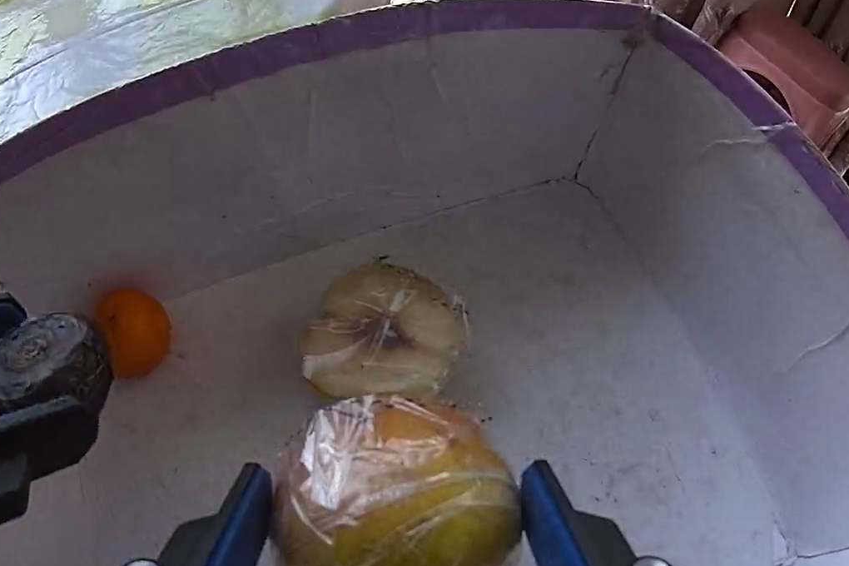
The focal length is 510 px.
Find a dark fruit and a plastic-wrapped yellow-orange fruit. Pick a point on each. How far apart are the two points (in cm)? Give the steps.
Dark fruit: at (56, 355), depth ≈ 9.7 cm
Plastic-wrapped yellow-orange fruit: at (398, 513), depth ≈ 9.6 cm
Gap across the image ≈ 8.2 cm
Depth gap = 9.7 − 9.6 = 0.1 cm
Distance = √(gap across the image² + depth gap²) = √(8.2² + 0.1²) = 8.2 cm
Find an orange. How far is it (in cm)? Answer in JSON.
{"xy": [134, 321], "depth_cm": 18.8}
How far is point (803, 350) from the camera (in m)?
0.16
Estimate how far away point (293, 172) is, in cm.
19.1
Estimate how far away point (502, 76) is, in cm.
18.3
